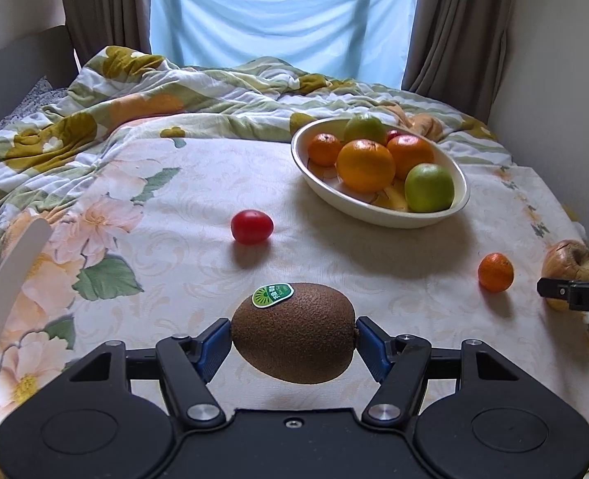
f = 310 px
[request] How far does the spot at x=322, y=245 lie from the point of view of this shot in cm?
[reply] 25.4
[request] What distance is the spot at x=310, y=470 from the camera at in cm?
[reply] 4.3
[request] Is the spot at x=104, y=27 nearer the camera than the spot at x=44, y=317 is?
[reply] nope
